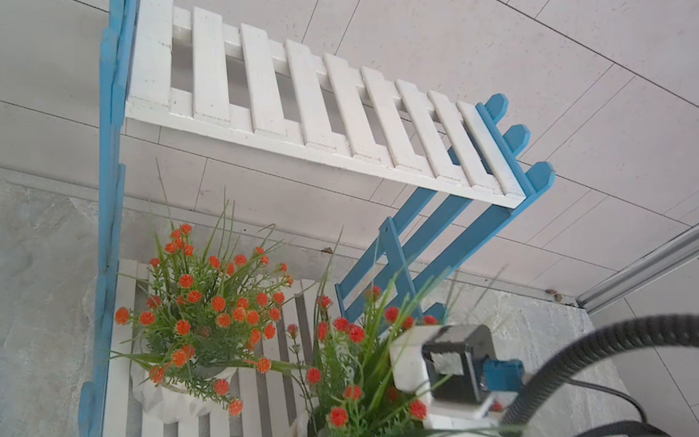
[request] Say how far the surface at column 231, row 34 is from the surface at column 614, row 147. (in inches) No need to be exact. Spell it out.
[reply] twenty-one inches
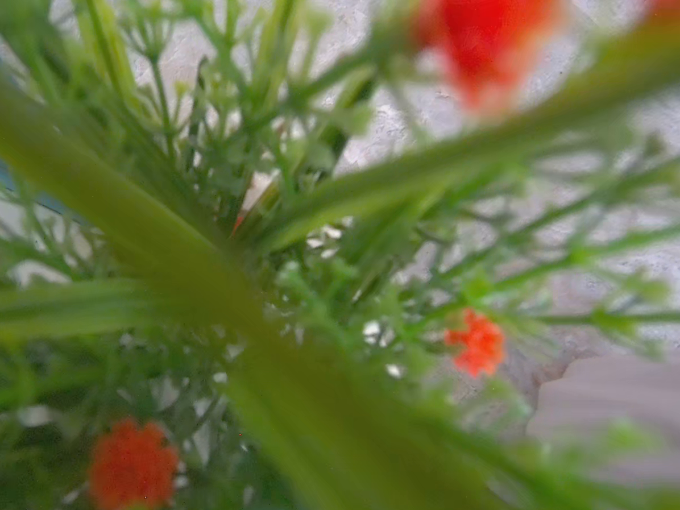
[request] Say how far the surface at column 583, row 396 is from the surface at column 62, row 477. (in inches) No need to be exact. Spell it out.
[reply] seven inches
